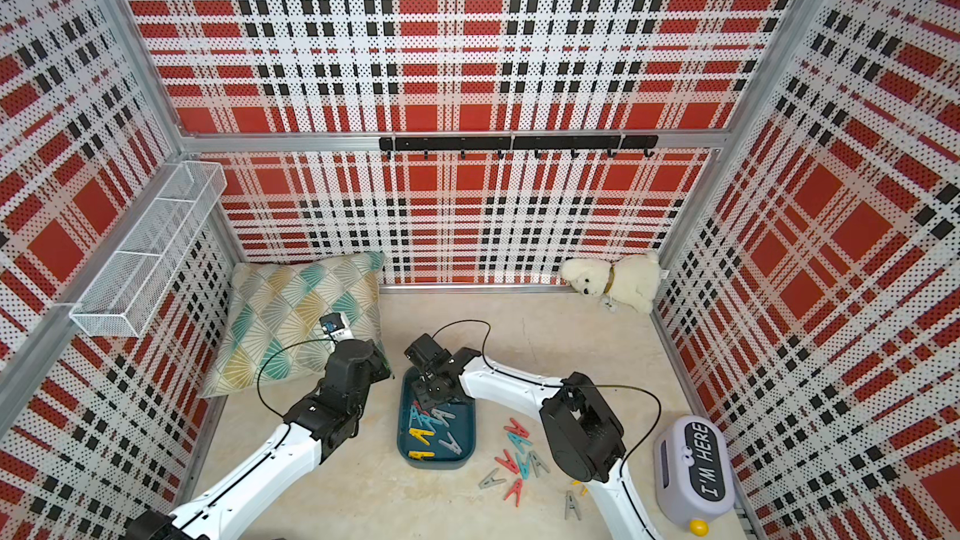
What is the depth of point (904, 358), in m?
0.601
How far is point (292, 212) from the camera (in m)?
1.092
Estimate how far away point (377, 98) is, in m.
0.863
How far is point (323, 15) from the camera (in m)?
0.754
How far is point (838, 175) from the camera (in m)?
0.695
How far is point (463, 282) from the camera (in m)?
1.291
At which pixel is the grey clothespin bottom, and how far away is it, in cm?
(570, 501), 84.8 cm
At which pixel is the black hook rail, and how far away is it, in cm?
(498, 144), 91.0 cm
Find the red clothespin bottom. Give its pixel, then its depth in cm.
(518, 488), 86.6 cm
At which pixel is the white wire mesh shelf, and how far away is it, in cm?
(123, 297), 70.4 cm
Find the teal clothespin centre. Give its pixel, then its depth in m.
(518, 442), 0.930 m
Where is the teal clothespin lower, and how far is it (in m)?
(525, 469), 0.893 m
